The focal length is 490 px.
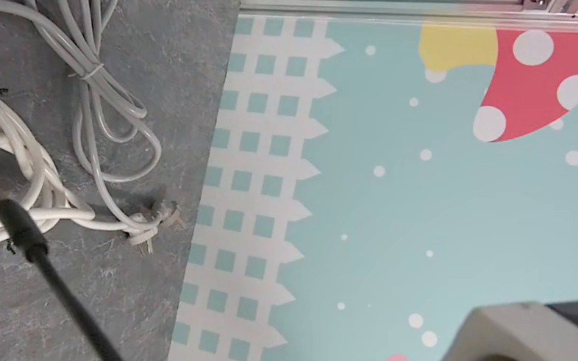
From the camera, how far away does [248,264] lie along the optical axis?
0.754 metres

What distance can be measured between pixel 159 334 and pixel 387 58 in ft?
1.657

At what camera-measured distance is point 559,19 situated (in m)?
0.758

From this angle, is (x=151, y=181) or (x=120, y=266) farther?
(x=151, y=181)

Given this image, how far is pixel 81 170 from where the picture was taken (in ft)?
1.381

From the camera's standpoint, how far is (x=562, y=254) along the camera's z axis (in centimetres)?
69.5

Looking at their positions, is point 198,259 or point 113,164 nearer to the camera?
point 113,164

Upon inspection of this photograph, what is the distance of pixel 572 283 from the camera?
0.684 metres

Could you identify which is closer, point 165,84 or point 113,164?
point 113,164

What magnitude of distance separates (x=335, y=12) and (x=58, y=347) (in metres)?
0.622

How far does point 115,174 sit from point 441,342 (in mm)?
477

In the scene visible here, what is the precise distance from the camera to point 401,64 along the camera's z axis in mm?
794

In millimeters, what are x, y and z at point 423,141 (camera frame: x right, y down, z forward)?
(179, -46, 760)

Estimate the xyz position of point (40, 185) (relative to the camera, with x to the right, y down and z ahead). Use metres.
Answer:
(-0.167, 0.003, 0.308)

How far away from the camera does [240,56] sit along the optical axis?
33.24 inches

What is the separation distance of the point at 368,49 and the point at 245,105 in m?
0.199

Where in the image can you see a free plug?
[23, 230]

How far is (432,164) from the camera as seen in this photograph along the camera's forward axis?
0.750 meters
